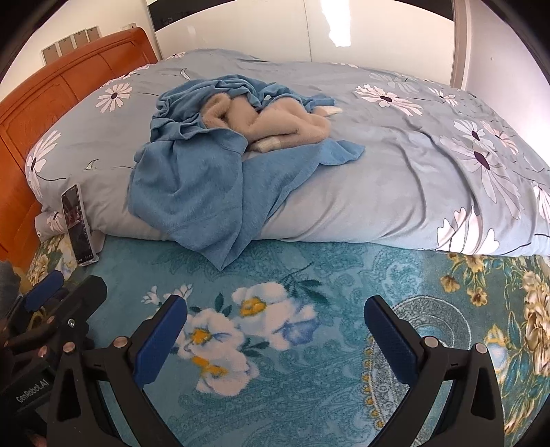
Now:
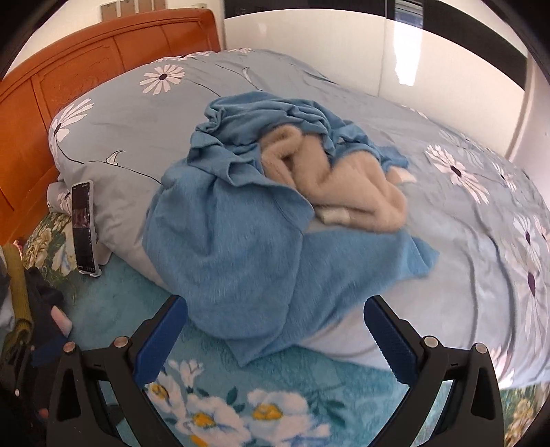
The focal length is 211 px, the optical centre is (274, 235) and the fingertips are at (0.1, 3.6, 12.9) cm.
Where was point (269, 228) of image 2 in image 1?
[216, 157]
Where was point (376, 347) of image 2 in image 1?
[324, 216]
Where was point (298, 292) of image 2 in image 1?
[246, 193]
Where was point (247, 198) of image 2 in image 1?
[197, 145]
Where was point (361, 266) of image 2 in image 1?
[292, 165]
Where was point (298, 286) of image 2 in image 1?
[246, 189]
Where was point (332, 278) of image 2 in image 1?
[271, 177]
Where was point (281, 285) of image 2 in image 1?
[232, 190]
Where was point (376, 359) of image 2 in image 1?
[331, 229]
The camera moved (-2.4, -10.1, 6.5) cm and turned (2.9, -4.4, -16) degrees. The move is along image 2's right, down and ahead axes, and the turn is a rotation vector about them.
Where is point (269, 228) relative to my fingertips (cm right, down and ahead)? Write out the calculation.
Same point in image 1: (216, 157)
Lens distortion: too large to triangulate
Depth ≈ 21.3 cm
Right of the camera = (x - centre x) * depth / focal length = (269 - 274) * 21.3 / 211 = -0.5 cm
Down from the camera = (y - centre y) * depth / focal length = (228 - 235) * 21.3 / 211 = -0.7 cm
Offset = (right, down, depth) - fingertips = (-0.5, -0.7, 21.3) - (0.1, 3.6, 12.9) = (-0.6, -4.3, 8.4) cm
If I closed now, would that point be between the fingertips? no
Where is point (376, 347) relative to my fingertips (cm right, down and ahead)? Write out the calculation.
Same point in image 1: (324, 216)
Lens distortion: too large to triangulate
Depth ≈ 17.2 cm
Right of the camera ≈ 10.3 cm
Down from the camera ≈ 11.3 cm
Offset = (right, down, depth) - fingertips = (10.3, 11.3, 17.2) - (0.1, 3.6, 12.9) = (10.2, 7.7, 4.3) cm
If I closed now, would that point be between the fingertips? no
